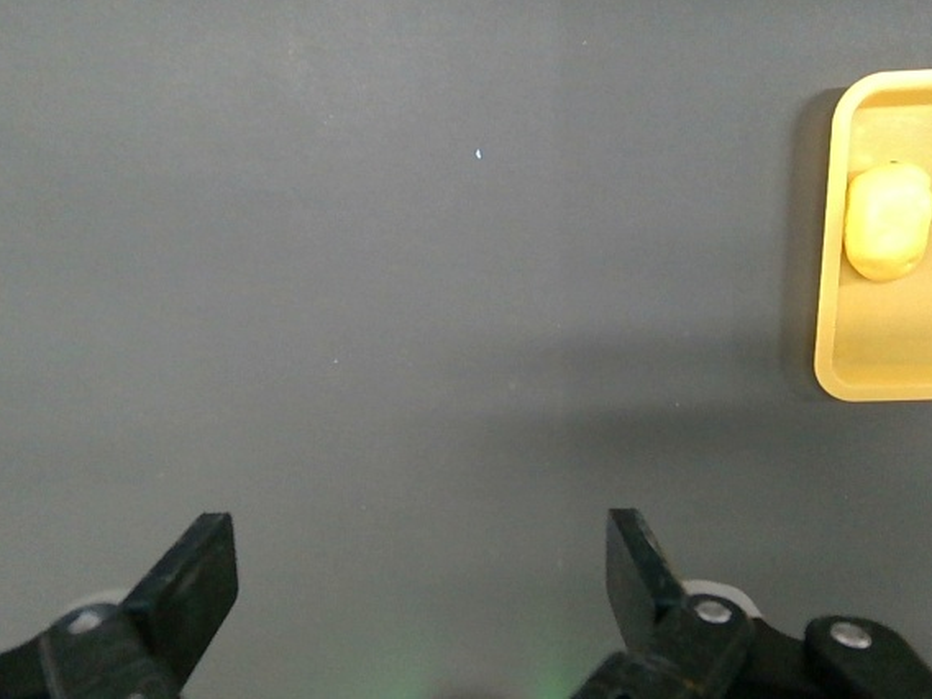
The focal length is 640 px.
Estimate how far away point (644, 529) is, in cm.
13.9
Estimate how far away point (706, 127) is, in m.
0.51
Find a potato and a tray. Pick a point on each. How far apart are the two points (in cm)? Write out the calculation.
Potato: at (888, 220), depth ~ 48.2 cm
Tray: at (832, 240), depth ~ 51.3 cm
Difference in the image plane ~ 2.8 cm
Depth difference = 51.3 - 48.2 = 3.1 cm
Distance = sqrt(difference in the image plane**2 + depth difference**2) = sqrt(2.8**2 + 3.1**2) = 4.2 cm
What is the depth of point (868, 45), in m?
0.49
